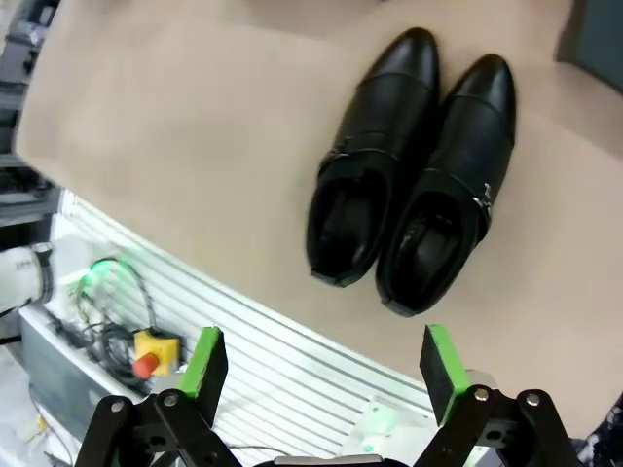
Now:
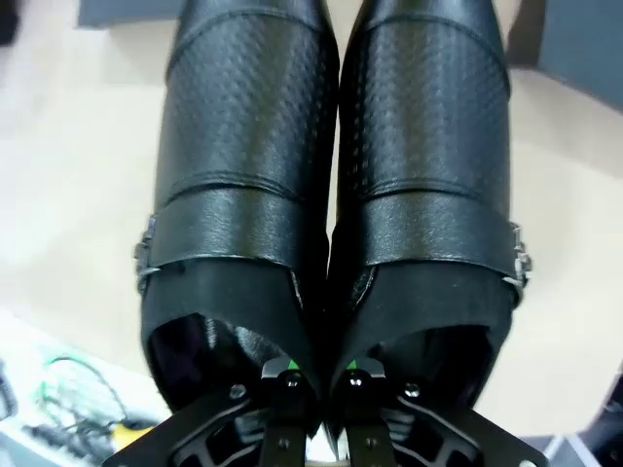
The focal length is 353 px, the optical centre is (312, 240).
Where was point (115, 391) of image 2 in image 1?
[151, 299]
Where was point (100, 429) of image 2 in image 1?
[125, 334]
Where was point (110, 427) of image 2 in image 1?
[135, 334]
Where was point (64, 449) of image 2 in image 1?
[83, 350]
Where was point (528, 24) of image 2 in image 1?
[573, 27]
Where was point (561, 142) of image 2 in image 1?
[595, 136]
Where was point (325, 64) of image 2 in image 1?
moved
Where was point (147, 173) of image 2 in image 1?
[239, 92]
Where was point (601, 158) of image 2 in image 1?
out of view
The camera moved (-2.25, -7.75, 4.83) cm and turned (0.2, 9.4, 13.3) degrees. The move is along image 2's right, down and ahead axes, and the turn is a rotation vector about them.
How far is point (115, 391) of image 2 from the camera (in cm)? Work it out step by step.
Same point in image 1: (151, 299)
Lens distortion: too large to triangulate
Depth by eye ~ 54.5 cm
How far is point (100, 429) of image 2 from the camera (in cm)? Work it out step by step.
Same point in image 1: (125, 334)
Lens distortion: too large to triangulate
Depth by eye ~ 54.1 cm
